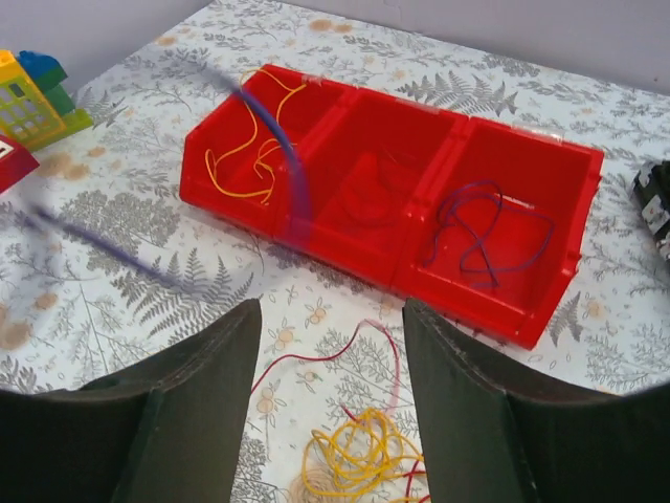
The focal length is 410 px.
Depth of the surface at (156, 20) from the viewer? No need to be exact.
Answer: 71 centimetres
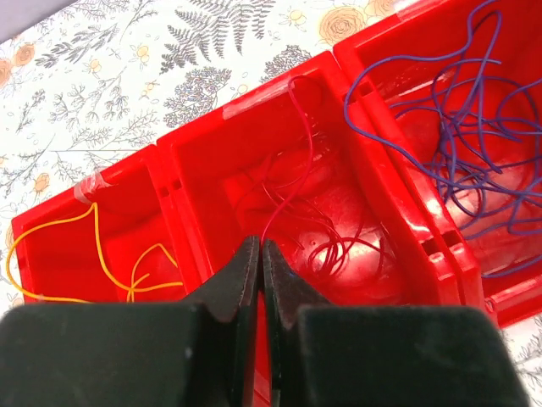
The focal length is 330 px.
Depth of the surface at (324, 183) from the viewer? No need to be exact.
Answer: 25 centimetres
